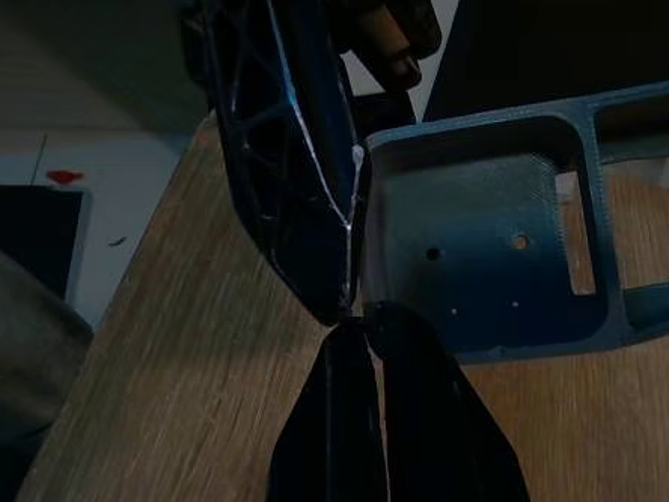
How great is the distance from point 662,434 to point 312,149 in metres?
0.22

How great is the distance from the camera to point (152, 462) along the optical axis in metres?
0.21

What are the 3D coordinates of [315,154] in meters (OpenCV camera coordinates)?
(-0.004, -0.018, 0.112)

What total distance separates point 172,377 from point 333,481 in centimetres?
16.6

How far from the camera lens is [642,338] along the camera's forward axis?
0.366ft

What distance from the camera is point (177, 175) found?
0.907 ft

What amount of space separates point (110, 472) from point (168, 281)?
76mm

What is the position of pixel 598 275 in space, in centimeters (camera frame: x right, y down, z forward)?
(4.9, 0.4, 11.4)

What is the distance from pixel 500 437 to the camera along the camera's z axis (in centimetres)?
7.8

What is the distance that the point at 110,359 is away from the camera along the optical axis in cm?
22.7

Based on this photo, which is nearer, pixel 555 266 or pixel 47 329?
pixel 555 266

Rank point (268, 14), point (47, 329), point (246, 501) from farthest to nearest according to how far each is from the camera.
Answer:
point (47, 329) → point (246, 501) → point (268, 14)

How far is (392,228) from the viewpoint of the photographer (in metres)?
0.12

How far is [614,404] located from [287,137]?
0.703ft

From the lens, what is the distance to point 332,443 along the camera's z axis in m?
0.07

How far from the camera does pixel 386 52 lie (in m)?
0.14

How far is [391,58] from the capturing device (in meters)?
0.15

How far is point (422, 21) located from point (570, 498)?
0.19m

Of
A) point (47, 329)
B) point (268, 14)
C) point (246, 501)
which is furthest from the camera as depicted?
point (47, 329)

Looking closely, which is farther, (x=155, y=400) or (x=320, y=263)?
(x=155, y=400)

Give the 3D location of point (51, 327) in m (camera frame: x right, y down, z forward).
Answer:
(-0.171, 0.046, 0.366)

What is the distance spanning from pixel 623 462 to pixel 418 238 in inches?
7.15

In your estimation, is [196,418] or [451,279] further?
[196,418]
